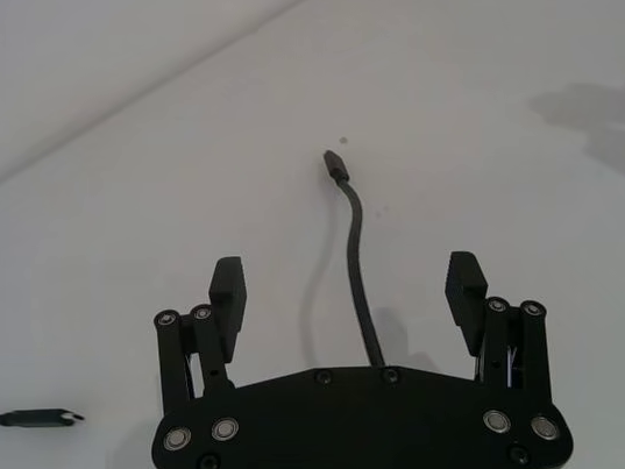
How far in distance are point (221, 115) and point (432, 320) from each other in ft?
0.724

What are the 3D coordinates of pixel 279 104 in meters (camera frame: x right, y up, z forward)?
(-0.023, 0.093, 0.332)

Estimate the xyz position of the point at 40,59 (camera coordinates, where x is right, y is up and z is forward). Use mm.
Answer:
(-192, 123, 333)

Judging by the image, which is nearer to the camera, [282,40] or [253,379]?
[253,379]

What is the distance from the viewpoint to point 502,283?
0.210m

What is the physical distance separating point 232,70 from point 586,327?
0.311m

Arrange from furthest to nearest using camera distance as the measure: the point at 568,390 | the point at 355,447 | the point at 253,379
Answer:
1. the point at 253,379
2. the point at 568,390
3. the point at 355,447

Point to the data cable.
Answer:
(359,276)

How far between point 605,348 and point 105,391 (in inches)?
9.18

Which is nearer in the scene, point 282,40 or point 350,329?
point 350,329

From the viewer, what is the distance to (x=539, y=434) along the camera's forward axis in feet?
0.307

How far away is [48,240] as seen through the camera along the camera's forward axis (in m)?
0.312

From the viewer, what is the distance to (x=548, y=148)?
248 millimetres

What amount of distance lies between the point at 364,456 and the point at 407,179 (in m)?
0.191

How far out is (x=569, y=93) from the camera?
26.7 cm

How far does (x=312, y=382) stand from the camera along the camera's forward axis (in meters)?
0.109

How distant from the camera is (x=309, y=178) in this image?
0.282 meters

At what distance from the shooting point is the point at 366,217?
0.253 metres
